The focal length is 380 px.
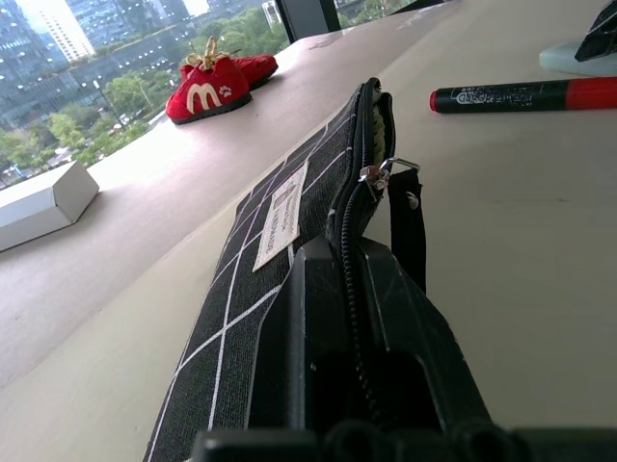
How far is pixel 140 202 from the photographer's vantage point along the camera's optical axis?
0.37 meters

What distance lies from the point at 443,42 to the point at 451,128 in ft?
0.76

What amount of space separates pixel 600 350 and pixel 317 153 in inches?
4.76

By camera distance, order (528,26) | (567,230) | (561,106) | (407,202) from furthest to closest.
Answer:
(528,26) → (561,106) → (567,230) → (407,202)

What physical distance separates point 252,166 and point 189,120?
0.27m

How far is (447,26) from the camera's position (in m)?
0.49

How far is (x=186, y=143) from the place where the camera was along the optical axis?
1.582 ft

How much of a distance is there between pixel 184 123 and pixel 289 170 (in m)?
0.44

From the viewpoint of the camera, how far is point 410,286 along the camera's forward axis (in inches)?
2.80

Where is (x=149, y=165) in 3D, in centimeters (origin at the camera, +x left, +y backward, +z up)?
(18.8, -46.6, 8.5)

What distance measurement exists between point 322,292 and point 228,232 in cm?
19.7

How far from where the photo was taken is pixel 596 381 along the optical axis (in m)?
0.11

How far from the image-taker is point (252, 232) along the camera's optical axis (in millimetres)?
184

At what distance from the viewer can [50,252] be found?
1.152 ft

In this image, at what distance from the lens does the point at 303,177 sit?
156 millimetres

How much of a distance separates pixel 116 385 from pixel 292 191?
12.7cm

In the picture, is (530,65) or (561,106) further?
(530,65)

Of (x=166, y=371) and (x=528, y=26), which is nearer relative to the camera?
(x=166, y=371)

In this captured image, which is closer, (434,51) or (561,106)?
(561,106)

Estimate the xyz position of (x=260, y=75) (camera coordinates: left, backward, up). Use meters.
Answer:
(0.065, -0.576, 0.241)

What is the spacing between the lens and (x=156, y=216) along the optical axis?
1.091ft

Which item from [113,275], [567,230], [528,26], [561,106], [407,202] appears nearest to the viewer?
[407,202]

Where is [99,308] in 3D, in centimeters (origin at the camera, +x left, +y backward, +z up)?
(13.1, -24.4, -4.8)
